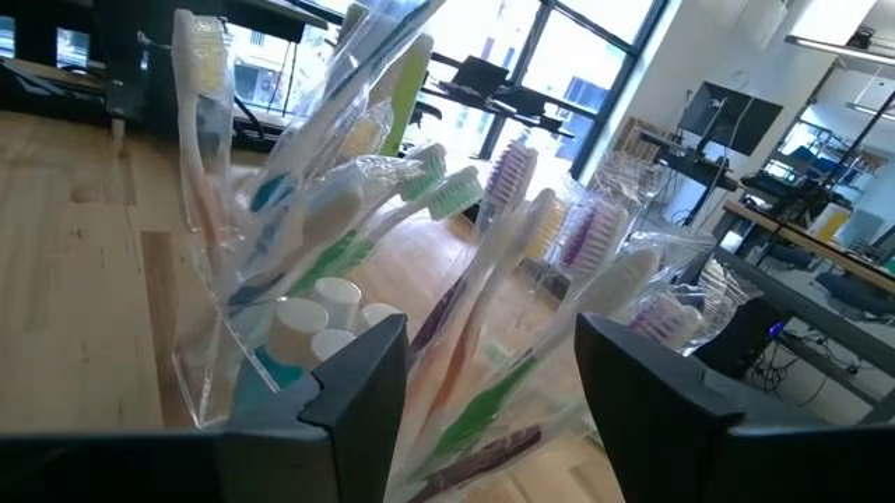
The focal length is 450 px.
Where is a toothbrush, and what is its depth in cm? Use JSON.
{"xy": [613, 288], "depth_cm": 15.0}
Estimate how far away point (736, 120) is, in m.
3.351
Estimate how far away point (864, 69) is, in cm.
468.0
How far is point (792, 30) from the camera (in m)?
5.003
